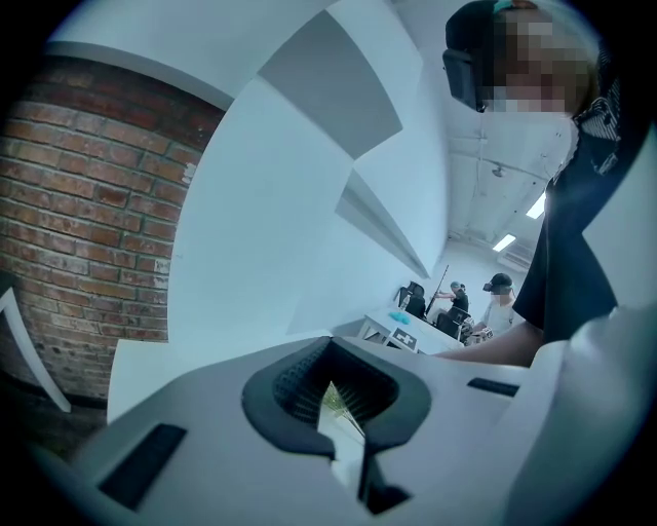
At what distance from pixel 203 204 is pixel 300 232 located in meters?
0.27

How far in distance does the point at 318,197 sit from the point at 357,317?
4.669 ft

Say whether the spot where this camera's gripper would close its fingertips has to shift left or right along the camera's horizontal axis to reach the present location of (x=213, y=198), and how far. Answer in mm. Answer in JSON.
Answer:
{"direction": "left", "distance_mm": 259}

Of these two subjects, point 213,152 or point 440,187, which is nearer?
point 213,152

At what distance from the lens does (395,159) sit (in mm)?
737

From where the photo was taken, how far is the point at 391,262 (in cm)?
165.8

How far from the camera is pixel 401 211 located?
1.01 metres

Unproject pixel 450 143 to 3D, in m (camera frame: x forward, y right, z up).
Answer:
(1.452, 1.645, 1.591)

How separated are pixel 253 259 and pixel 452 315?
7.945 feet

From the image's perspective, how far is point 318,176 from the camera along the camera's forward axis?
17.22 inches

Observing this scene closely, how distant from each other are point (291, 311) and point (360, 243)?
2.342ft

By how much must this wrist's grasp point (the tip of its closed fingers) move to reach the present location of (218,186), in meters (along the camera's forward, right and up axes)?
(0.170, -0.247, 0.218)

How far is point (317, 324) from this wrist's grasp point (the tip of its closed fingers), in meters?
1.07

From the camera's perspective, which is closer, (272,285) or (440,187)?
(272,285)

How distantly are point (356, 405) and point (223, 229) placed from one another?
39.7 cm

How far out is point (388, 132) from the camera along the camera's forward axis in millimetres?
396

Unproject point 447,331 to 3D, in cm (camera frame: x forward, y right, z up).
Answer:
(170.6, 162.8, -95.0)

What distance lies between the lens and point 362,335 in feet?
4.07

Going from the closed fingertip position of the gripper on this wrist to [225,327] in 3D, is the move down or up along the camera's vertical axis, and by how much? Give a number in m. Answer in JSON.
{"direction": "down", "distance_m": 0.148}

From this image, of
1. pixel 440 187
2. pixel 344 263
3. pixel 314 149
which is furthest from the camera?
pixel 440 187

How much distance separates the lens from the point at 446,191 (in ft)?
6.57

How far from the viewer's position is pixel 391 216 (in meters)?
0.92

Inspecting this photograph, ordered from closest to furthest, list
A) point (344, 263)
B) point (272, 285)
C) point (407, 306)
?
point (272, 285)
point (344, 263)
point (407, 306)

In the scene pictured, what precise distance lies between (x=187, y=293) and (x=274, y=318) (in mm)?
304

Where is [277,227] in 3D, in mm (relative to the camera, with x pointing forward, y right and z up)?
(417, -139, 95)

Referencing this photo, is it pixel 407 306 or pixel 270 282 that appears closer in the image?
pixel 270 282

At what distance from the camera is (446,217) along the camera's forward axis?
8.864 ft
